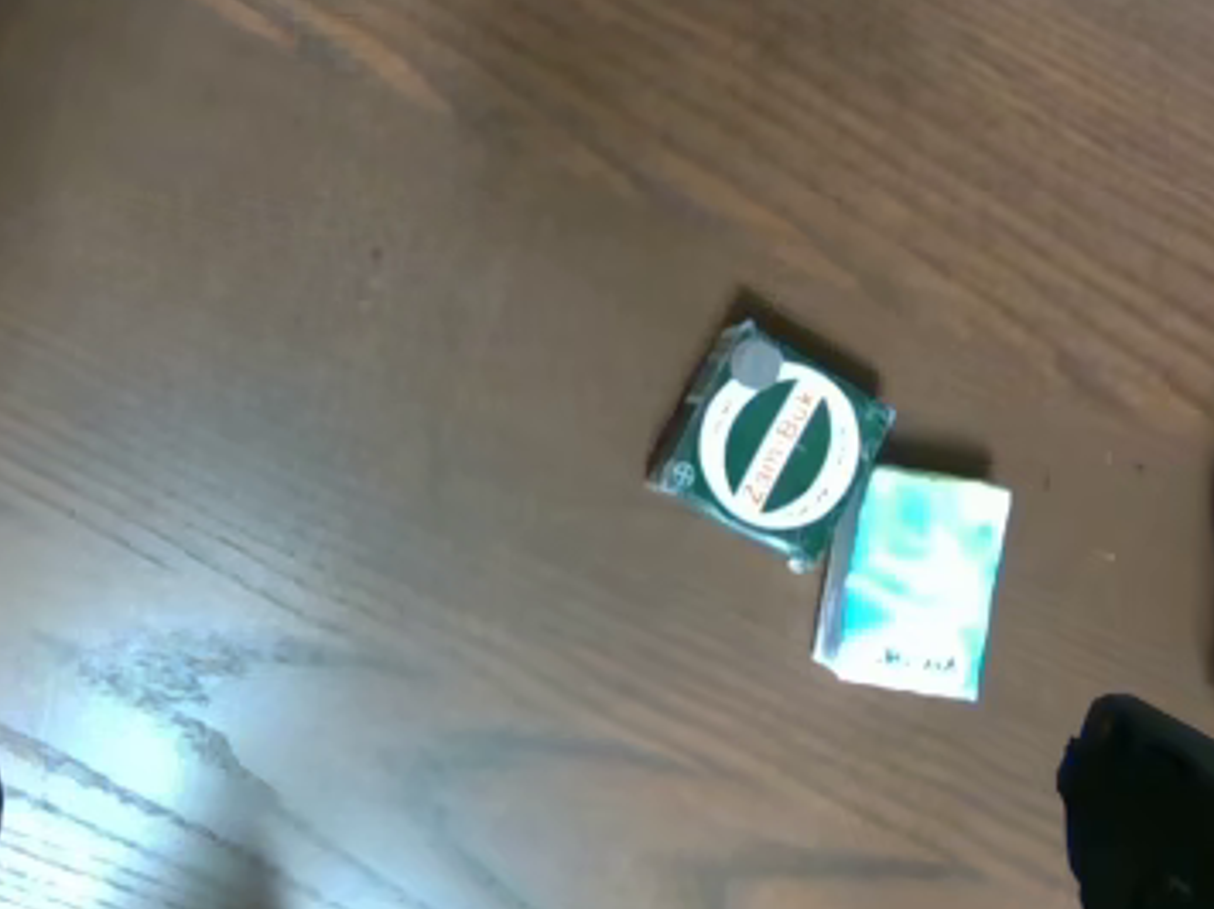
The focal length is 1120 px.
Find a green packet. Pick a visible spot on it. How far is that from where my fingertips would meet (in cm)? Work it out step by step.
Where the fingertips would meet: at (511, 765), depth ≈ 9.5 cm
Green packet: at (767, 452), depth ≈ 37.7 cm
Ahead = object depth − fingertip depth = 37.7 − 9.5 = 28.2 cm
Right of the fingertips ≈ 8.4 cm
Down from the fingertips ≈ -0.7 cm
Distance = √(ahead² + right² + down²) = √(28.2² + 8.4² + (-0.7)²) = 29.4 cm
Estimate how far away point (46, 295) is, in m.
0.374
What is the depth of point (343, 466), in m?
0.385
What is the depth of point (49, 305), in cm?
37.5
